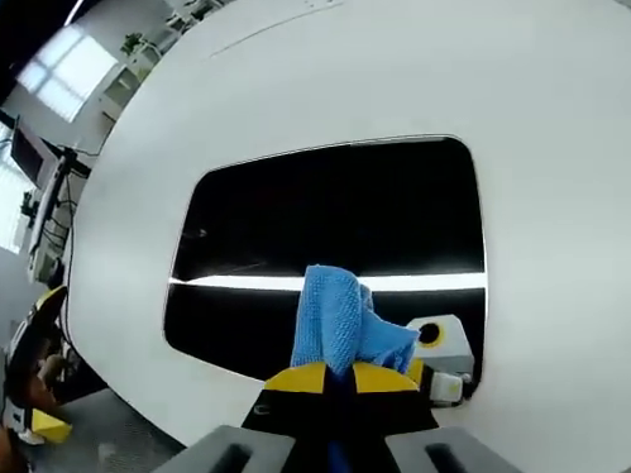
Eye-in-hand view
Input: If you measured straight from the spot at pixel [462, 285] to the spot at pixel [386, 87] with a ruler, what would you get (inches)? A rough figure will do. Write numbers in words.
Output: Seven inches.
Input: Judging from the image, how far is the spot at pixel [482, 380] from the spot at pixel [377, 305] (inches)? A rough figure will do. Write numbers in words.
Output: Three inches.
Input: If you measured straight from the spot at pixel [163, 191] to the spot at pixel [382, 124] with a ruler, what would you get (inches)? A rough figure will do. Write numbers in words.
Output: Ten inches.
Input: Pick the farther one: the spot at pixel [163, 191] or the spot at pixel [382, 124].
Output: The spot at pixel [163, 191].
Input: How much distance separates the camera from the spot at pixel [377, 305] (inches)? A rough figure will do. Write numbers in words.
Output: Five inches.
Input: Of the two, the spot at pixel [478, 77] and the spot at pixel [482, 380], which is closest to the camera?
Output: The spot at pixel [482, 380].
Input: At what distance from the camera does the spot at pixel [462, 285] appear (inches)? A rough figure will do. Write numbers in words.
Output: Five inches.
